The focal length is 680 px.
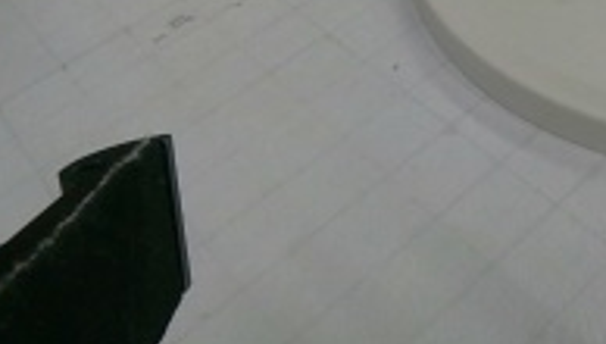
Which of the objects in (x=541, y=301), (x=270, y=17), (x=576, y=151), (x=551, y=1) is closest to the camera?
(x=541, y=301)

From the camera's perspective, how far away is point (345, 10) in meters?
0.229

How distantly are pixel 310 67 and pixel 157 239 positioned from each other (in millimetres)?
132

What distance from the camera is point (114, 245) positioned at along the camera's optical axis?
8.3 cm

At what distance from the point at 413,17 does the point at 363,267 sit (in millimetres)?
92

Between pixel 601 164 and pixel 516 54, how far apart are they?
0.127ft

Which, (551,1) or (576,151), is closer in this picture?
(576,151)

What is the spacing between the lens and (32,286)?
0.070 m

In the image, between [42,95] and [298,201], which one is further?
[42,95]

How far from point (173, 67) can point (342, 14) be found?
58 mm

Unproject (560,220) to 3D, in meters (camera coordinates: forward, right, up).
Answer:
(0.161, 0.064, -0.012)

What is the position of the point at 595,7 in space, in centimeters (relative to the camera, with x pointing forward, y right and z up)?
(18.7, 8.6, 4.8)

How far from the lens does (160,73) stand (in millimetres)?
232

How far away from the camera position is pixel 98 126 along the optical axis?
22.3cm

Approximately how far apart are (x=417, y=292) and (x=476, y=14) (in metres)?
0.088

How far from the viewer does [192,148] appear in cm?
20.8

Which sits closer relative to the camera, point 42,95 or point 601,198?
point 601,198

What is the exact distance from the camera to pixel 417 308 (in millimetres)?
158

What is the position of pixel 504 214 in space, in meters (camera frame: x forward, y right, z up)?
(0.167, 0.051, -0.011)

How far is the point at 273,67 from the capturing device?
0.221 m

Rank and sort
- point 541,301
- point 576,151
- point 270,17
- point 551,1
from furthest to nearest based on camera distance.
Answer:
point 270,17 → point 551,1 → point 576,151 → point 541,301

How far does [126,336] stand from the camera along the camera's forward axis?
0.086 meters
